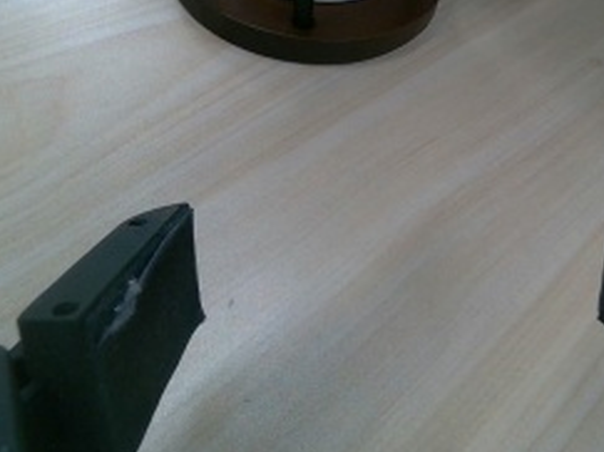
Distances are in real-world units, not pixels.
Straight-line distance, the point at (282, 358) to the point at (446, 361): 4.2 centimetres.
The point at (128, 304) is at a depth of 7.3 centimetres.
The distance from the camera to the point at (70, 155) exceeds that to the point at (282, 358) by 2.4 centimetres.
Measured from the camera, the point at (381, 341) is 14.0 centimetres away.
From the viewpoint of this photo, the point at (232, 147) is 16.7 centimetres away.
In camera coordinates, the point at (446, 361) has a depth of 13.8 centimetres.
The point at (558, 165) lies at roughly 17.7 centimetres from the camera.
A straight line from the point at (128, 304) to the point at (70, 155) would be 10.1 centimetres long.
